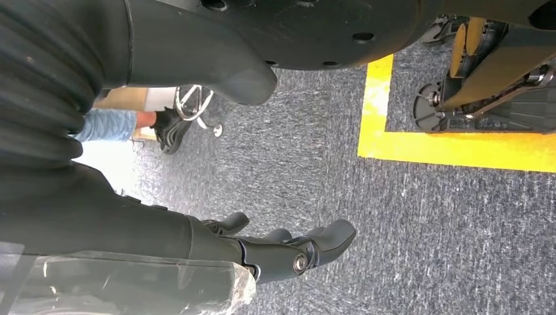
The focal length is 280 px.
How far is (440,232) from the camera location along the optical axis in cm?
47.2

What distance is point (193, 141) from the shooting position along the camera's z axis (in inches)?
43.79

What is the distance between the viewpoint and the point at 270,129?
0.802 meters

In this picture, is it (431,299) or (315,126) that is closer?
(431,299)

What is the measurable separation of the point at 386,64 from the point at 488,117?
21.8cm

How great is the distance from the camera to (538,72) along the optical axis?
24.4 centimetres

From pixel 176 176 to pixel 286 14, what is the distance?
46.47 inches

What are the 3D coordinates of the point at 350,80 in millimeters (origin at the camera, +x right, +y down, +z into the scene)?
(164, -180, 628)

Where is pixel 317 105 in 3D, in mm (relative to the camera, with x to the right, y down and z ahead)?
(98, -135, 691)

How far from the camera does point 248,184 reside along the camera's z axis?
33.20 inches

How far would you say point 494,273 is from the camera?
1.365ft

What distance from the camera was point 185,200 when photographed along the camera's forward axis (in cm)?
110.9

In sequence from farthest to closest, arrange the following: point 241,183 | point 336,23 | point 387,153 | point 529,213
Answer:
point 241,183 > point 387,153 > point 529,213 > point 336,23

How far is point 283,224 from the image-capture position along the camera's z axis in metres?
0.729

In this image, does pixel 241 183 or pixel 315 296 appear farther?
pixel 241 183

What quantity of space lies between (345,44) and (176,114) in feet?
3.645

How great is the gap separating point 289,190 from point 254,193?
138mm

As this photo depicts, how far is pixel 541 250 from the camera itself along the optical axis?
1.260 feet

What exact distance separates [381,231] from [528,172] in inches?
9.63

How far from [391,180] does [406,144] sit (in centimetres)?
7.2

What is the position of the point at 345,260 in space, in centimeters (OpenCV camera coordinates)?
(14.5, 20.8, 59.2)

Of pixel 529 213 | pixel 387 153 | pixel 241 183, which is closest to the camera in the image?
pixel 529 213

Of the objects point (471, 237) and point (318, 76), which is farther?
point (318, 76)
